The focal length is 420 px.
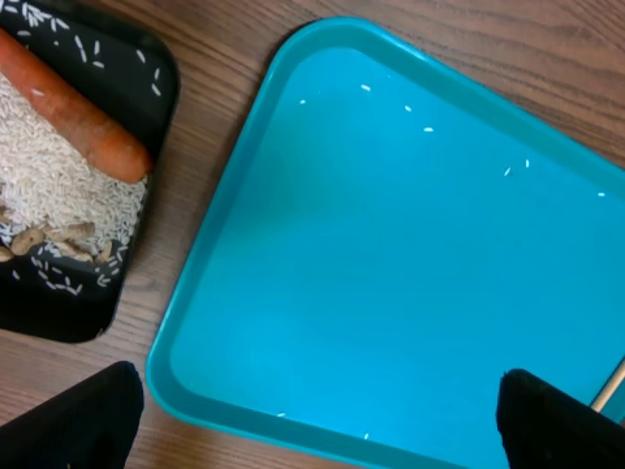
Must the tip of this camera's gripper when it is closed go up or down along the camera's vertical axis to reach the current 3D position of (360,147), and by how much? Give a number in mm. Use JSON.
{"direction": "up", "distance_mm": 92}

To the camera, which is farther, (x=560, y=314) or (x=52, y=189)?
(x=560, y=314)

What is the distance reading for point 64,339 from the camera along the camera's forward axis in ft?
0.832

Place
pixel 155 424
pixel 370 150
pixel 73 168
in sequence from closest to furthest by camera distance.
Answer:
pixel 73 168 → pixel 370 150 → pixel 155 424

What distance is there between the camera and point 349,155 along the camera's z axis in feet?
0.930

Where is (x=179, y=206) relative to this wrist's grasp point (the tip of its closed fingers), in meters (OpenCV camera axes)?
(-0.088, -0.052, 0.184)

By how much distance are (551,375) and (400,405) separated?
14.1 centimetres

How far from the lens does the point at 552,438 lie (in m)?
0.074

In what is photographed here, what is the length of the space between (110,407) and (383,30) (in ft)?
0.792

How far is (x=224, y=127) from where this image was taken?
26.7 cm

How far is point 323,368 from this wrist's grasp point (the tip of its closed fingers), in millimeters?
252

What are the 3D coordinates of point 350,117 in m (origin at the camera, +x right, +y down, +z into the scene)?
(0.025, -0.076, 0.275)

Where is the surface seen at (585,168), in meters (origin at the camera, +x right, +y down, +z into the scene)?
(0.201, -0.048, 0.305)

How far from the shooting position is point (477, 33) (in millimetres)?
271

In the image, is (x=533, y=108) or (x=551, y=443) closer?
(x=551, y=443)

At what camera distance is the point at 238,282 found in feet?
0.993

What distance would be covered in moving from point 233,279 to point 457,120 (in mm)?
190

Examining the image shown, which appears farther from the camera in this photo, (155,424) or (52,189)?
(155,424)

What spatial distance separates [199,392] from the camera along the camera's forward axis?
327 mm

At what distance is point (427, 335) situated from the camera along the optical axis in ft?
1.112

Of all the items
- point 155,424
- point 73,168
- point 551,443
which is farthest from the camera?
point 155,424

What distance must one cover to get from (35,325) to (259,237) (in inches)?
5.79

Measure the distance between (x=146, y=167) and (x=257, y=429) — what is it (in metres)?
0.220

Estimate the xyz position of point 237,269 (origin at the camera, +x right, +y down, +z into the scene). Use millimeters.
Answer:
(-53, 24, 299)

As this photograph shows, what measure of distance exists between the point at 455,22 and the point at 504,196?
0.411 feet

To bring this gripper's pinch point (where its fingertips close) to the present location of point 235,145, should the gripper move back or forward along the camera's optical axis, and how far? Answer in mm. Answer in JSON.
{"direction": "forward", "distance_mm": 176}

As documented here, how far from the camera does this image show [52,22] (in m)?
0.234
